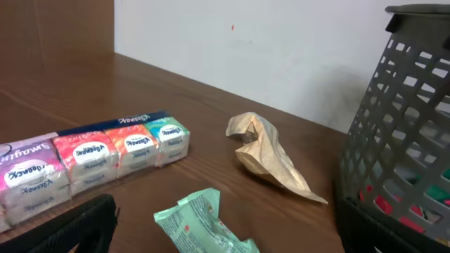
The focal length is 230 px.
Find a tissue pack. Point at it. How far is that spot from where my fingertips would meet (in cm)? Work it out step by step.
Where the fingertips would meet: at (224, 207), depth ≈ 9.5 cm
Tissue pack: at (133, 140), depth ≈ 29.6 cm
Ahead = object depth - fingertip depth = 29.6 - 9.5 = 20.1 cm
Right of the fingertips ≈ -11.9 cm
Down from the fingertips ≈ -1.6 cm
Straight-line distance = √(ahead² + right² + down²) = √(20.1² + (-11.9)² + (-1.6)²) = 23.4 cm
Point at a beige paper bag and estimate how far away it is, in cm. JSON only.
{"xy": [263, 157], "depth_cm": 34.3}
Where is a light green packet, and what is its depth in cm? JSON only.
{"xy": [190, 222], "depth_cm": 23.5}
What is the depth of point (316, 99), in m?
0.583
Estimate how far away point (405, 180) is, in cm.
21.3
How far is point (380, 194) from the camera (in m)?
0.238
